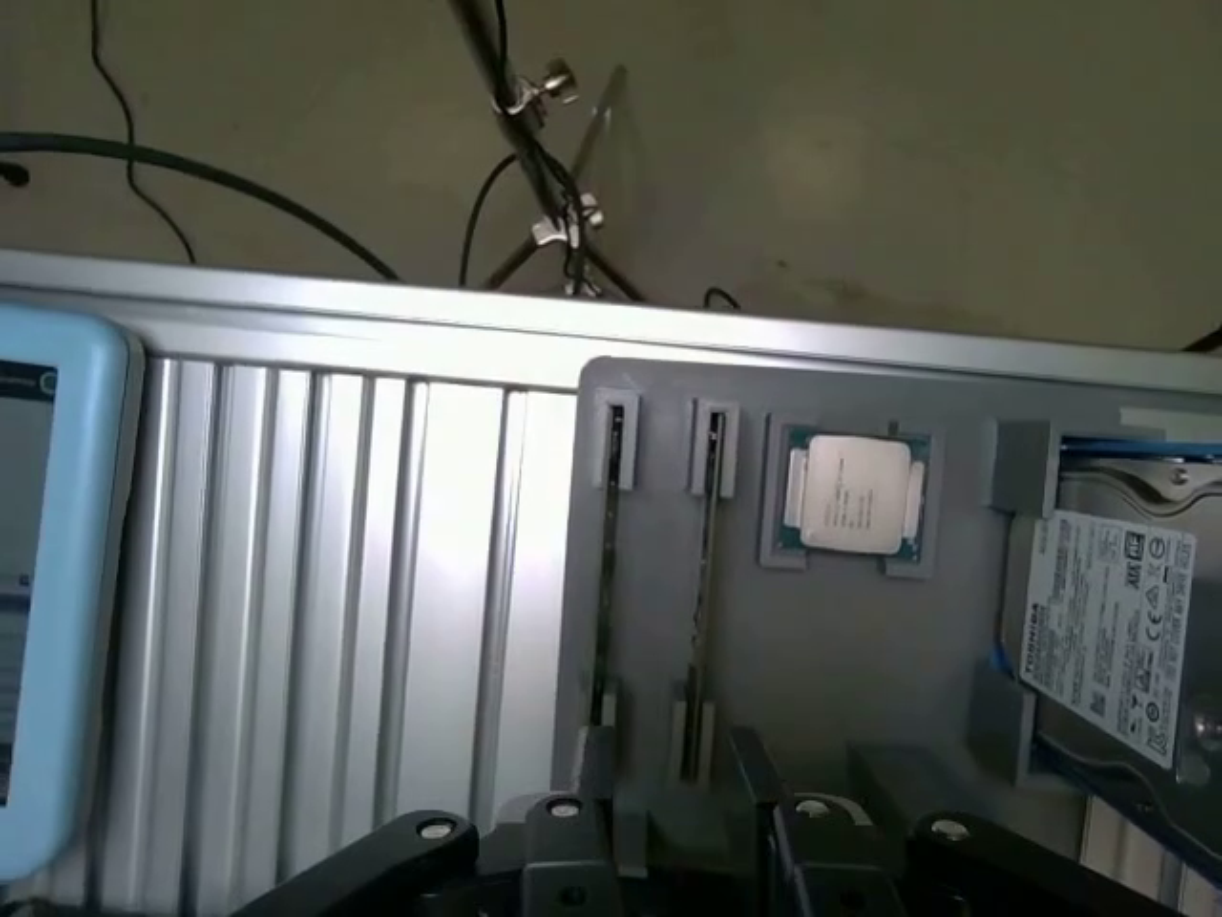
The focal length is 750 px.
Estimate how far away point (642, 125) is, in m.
1.140
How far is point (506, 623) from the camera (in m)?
0.302
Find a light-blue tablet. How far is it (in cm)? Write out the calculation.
Pixel: (69, 367)
Edges: (71, 314), (71, 835)
Size in pixels = 835 - 314 = 521 px
True size ≈ 19.2 cm
Depth = focal length · true size / size in pixels = 750 · 19.2 / 521 = 27.6 cm
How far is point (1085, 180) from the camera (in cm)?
113.1
